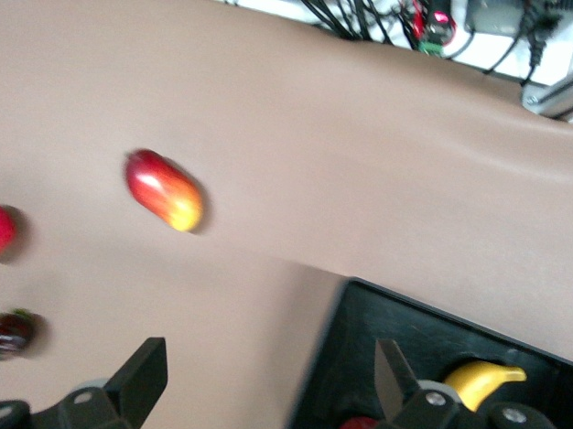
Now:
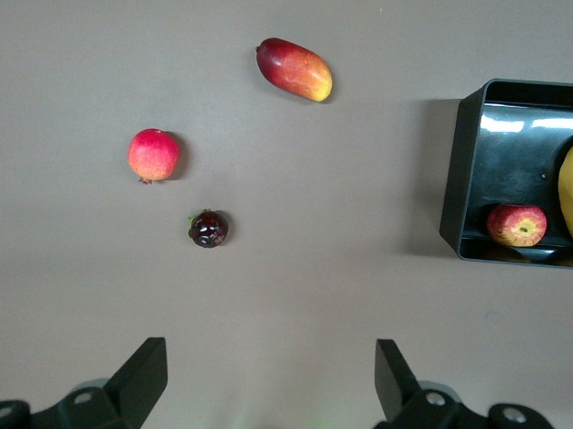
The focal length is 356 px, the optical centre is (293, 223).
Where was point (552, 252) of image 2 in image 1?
out of view
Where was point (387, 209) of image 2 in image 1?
[228, 377]
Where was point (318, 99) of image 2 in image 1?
[178, 228]
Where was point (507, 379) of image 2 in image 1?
out of view
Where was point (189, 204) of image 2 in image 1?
[6, 295]
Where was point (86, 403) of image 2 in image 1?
on the gripper
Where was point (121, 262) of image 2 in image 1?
out of view
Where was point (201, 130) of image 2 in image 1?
[50, 218]
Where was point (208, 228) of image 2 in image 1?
[0, 336]
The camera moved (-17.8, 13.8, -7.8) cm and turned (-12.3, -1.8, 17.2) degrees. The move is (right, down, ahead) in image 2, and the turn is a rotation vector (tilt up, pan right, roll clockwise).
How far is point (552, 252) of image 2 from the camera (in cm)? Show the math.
Match in image 1: out of view, so can't triangulate
Depth by eye ≈ 57.0 cm
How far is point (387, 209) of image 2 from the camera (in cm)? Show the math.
Match in image 1: (228, 377)
Lens distortion: small
Without the rotation = (228, 377) rotated by (12.3, 1.8, -17.2) degrees = (277, 303)
Parallax in x = 277 - 387 = -110 px
Pixels from centre = 277 - 293 = -16 px
Depth = (focal length * move right - pixels from centre * move ahead) / parallax = (356 * (-17.8) - (-16) * (-7.8)) / (-110) = (-6336.8 - 124.8) / (-110) = -6461.6 / (-110) = 58.7 cm
